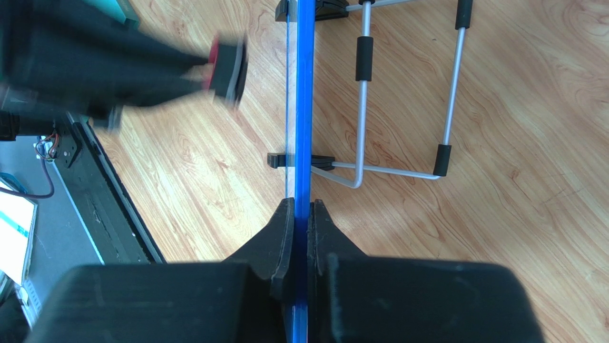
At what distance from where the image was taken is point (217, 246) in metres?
0.422

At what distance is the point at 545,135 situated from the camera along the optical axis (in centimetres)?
23.0

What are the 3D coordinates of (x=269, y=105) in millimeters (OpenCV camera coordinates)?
(-36, -74, 354)

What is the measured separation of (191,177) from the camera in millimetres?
434

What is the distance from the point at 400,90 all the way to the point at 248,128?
181 mm

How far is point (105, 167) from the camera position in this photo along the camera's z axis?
0.551 metres

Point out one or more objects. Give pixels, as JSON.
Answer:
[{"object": "wire stand", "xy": [363, 107]}]

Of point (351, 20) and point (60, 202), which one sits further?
point (60, 202)

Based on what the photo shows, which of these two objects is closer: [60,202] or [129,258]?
[129,258]

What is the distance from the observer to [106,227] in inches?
22.04

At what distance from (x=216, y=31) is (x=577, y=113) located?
1.214ft

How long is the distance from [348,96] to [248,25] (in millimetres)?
154

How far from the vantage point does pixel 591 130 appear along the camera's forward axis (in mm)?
217

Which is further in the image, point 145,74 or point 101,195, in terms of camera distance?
point 101,195

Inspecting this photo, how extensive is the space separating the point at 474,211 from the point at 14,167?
3.217 ft

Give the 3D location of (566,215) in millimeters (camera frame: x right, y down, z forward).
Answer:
(201, 34, 229)

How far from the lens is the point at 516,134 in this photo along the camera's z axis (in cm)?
23.9

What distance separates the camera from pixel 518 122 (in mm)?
238
